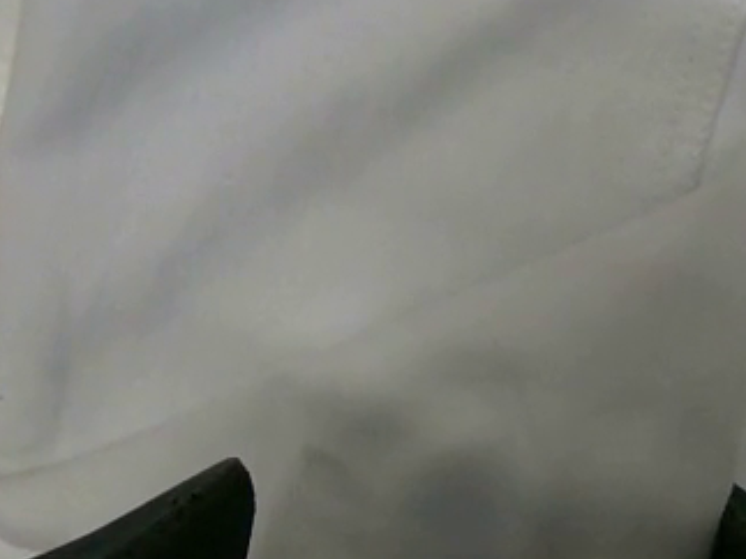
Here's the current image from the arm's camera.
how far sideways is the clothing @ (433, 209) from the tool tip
Left: 0.8 cm.
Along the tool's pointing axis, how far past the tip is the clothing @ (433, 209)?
6.3 cm.
